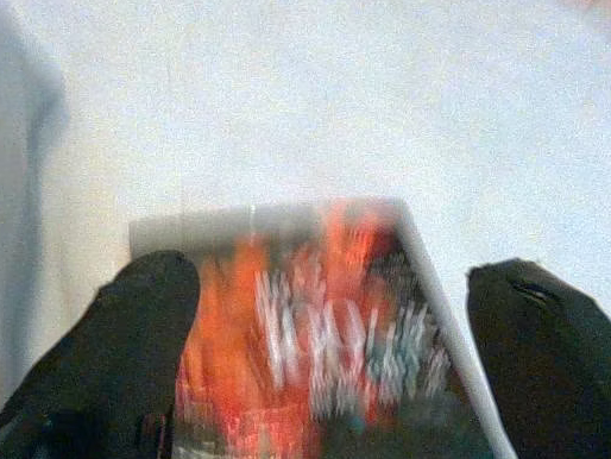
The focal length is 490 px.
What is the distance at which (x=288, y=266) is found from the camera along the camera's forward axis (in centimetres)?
25.1

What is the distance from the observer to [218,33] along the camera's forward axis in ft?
1.314

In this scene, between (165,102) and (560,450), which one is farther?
(165,102)

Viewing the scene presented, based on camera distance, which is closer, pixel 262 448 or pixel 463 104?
pixel 262 448

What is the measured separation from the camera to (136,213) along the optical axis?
255mm

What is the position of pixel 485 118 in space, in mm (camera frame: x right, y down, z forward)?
(150, -93, 409)

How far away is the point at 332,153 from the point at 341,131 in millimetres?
29

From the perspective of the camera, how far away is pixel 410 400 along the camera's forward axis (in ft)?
0.706

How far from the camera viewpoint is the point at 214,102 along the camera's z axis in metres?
0.338

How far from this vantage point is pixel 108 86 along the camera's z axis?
0.323 meters

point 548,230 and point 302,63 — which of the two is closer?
point 548,230

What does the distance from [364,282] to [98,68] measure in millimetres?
237

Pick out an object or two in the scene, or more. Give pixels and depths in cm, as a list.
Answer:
- book [325, 349]: 22.3 cm

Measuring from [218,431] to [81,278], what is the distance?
9.6 cm

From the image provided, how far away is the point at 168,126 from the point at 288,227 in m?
0.109

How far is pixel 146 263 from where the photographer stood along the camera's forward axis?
3.76 inches

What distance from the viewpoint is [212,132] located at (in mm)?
315

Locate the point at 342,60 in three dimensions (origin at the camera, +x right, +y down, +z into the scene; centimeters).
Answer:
(3.2, -14.5, 41.8)
